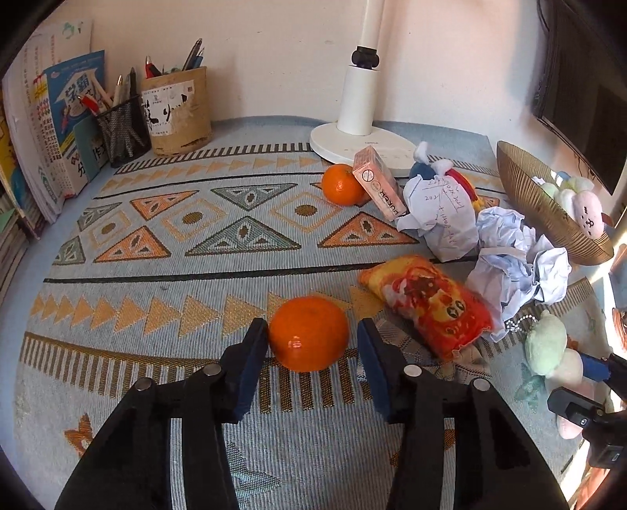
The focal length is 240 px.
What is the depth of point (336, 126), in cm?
31.2
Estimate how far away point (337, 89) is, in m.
0.310
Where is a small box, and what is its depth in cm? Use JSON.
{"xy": [371, 170], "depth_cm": 17.1}
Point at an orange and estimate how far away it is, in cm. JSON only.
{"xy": [308, 328], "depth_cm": 10.2}
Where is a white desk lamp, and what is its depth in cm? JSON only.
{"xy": [338, 140], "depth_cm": 27.7}
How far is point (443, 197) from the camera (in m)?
0.151
